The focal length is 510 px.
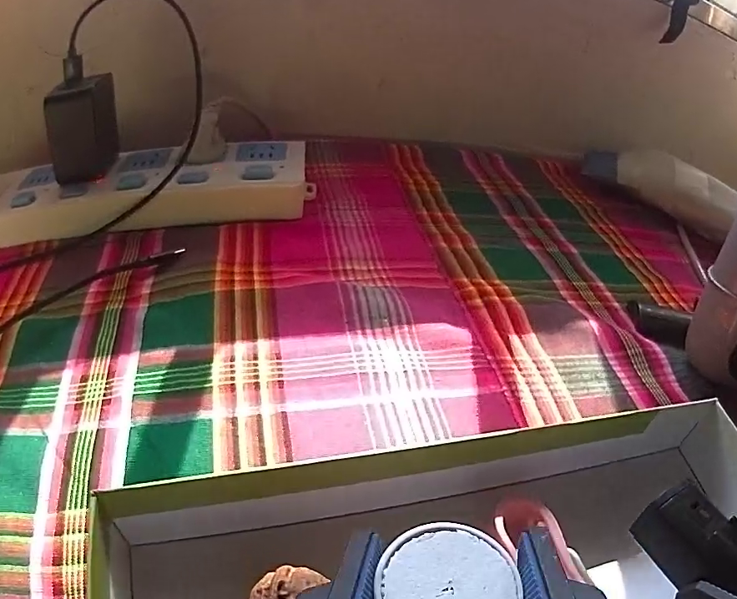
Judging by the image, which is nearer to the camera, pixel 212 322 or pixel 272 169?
pixel 212 322

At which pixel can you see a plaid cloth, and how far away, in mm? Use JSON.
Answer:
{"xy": [365, 312], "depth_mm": 253}

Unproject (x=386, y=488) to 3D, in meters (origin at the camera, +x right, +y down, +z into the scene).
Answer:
(0.005, 0.062, 0.160)

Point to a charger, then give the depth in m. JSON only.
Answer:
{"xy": [82, 130], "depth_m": 0.280}

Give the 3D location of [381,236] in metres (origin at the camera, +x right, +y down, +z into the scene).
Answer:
(0.008, -0.039, 0.316)

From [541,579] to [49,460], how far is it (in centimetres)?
18.6

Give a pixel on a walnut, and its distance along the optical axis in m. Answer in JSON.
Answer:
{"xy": [275, 593], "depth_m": 0.121}

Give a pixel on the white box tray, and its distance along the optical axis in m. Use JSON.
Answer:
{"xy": [365, 491], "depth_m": 0.158}

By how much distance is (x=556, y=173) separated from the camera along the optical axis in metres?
0.44

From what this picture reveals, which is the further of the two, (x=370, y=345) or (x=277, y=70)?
(x=277, y=70)

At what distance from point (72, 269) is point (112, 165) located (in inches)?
3.45

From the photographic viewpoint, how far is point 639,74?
41.7cm

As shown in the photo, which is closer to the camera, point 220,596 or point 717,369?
point 220,596

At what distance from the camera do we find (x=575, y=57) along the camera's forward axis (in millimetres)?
407

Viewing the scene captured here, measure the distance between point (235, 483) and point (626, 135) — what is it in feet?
1.60

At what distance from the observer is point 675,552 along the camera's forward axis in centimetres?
11.6

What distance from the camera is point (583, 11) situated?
0.38 meters

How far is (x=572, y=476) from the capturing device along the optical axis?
0.18 metres

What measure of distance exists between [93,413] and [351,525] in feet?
0.39

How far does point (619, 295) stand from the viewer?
301 mm

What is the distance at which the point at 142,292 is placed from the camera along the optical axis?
0.26 m
